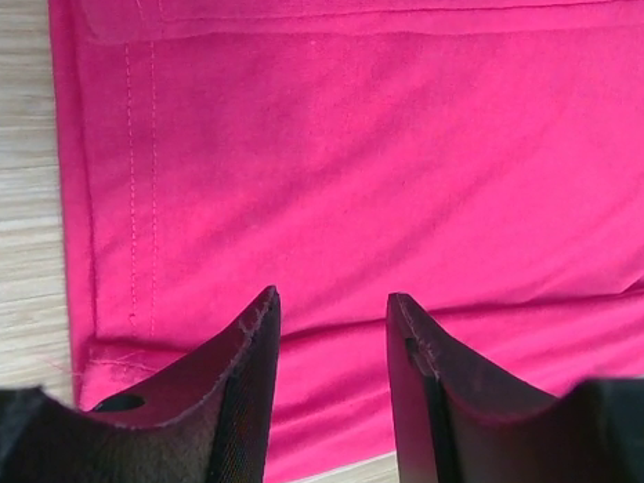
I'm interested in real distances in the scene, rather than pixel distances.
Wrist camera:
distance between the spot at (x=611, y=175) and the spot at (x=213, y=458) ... 25.8 cm
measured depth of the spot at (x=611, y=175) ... 26.3 cm
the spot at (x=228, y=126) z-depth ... 17.4 cm
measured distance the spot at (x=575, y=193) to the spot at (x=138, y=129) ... 20.3 cm
